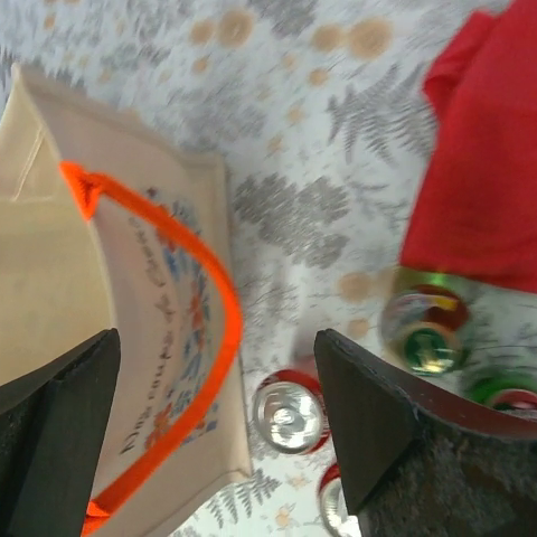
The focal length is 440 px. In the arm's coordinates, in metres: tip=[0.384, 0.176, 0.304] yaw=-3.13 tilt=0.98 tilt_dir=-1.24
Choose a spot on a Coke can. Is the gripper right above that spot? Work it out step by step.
Coke can: pixel (289, 405)
Where the gripper would land: (353, 303)
Gap right in the image ≈ -0.030 m
Gap up in the image ≈ -0.073 m
Image right, in the arm's axes = (cos(yaw), sin(yaw)) = (cos(-3.13), sin(-3.13)) = (-1.000, -0.012)
Image up, in the arm's axes = (-sin(yaw), cos(yaw)) = (0.012, -1.000)
Move = gap right * image right + gap up * image up = -0.030 * (-1.000, -0.012) + (-0.073) * (0.012, -1.000) = (0.029, 0.073) m
Target = tip + move = (0.384, 0.176) + (0.029, 0.073) = (0.413, 0.249) m
Distance to move = sqrt(0.029^2 + 0.073^2) = 0.079 m
Lined up (within 0.02 m)? 0.079 >= 0.02, so no
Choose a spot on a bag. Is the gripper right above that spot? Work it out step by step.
Bag: pixel (40, 271)
Where the gripper would land: (353, 303)
Gap right in the image ≈ -0.245 m
Gap up in the image ≈ 0.031 m
Image right, in the arm's axes = (cos(yaw), sin(yaw)) = (cos(-3.13), sin(-3.13)) = (-1.000, -0.012)
Image up, in the arm's axes = (-sin(yaw), cos(yaw)) = (0.012, -1.000)
Move = gap right * image right + gap up * image up = -0.245 * (-1.000, -0.012) + 0.031 * (0.012, -1.000) = (0.245, -0.028) m
Target = tip + move = (0.384, 0.176) + (0.245, -0.028) = (0.629, 0.148) m
Distance to move = sqrt(0.245^2 + (-0.028)^2) = 0.247 m
Lined up (within 0.02 m)? 0.247 >= 0.02, so no
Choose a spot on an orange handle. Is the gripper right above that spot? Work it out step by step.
Orange handle: pixel (87, 187)
Where the gripper would land: (353, 303)
Gap right in the image ≈ -0.100 m
Gap up in the image ≈ 0.069 m
Image right, in the arm's axes = (cos(yaw), sin(yaw)) = (cos(-3.13), sin(-3.13)) = (-1.000, -0.012)
Image up, in the arm's axes = (-sin(yaw), cos(yaw)) = (0.012, -1.000)
Move = gap right * image right + gap up * image up = -0.100 * (-1.000, -0.012) + 0.069 * (0.012, -1.000) = (0.101, -0.068) m
Target = tip + move = (0.384, 0.176) + (0.101, -0.068) = (0.485, 0.108) m
Distance to move = sqrt(0.101^2 + (-0.068)^2) = 0.122 m
Lined up (within 0.02 m)? 0.122 >= 0.02, so no
